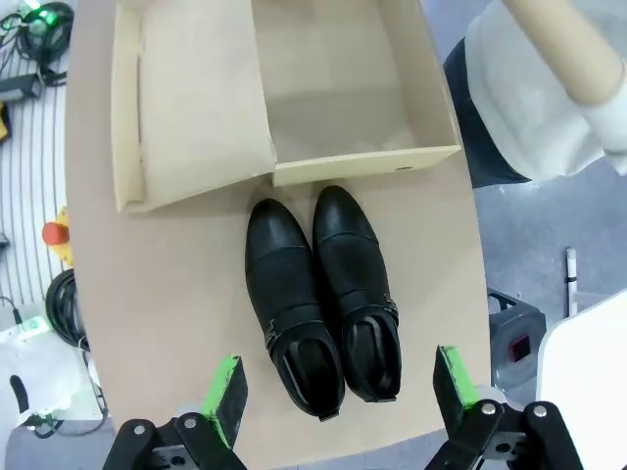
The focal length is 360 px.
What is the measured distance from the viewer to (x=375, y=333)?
33.9 cm

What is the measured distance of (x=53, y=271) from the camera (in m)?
0.54

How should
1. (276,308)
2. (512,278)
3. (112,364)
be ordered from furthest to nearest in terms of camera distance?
1. (512,278)
2. (112,364)
3. (276,308)

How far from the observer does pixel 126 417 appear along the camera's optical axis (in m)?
0.44

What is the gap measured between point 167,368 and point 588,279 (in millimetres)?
1830

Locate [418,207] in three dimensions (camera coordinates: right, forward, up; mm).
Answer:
(153, 452, 52)

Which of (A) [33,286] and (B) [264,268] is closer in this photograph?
(B) [264,268]

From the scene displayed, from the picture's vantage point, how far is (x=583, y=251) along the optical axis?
1.35 meters

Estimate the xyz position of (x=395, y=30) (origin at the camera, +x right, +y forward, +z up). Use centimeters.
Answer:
(13.2, 43.3, 30.8)

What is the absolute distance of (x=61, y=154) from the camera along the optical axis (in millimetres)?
519

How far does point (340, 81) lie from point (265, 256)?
261mm

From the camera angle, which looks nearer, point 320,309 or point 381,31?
point 320,309

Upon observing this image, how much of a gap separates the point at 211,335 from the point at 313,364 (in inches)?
6.54

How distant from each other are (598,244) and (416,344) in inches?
63.23

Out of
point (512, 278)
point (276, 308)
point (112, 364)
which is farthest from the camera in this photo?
point (512, 278)

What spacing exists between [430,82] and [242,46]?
0.23 metres

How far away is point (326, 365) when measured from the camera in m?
0.34

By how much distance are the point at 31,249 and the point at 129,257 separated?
28.2cm

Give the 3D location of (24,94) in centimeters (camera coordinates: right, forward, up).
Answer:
(-54.9, 49.8, 30.0)

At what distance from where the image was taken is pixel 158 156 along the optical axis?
408mm

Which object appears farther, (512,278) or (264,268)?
(512,278)

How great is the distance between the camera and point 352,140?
1.480 ft

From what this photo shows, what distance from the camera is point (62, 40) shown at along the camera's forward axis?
1.681ft
